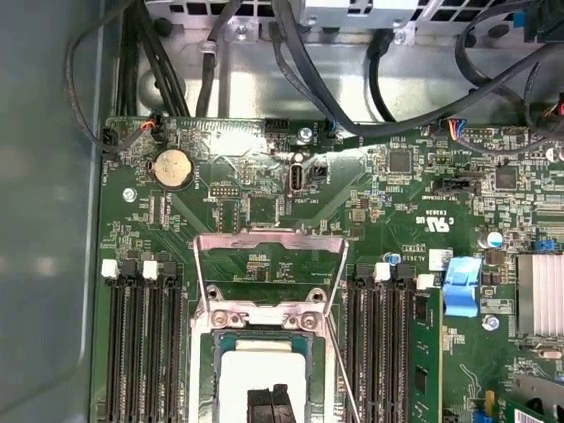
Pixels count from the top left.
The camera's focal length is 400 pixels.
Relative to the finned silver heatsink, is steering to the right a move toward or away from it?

toward

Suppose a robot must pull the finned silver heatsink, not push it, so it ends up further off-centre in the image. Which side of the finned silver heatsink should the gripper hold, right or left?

right

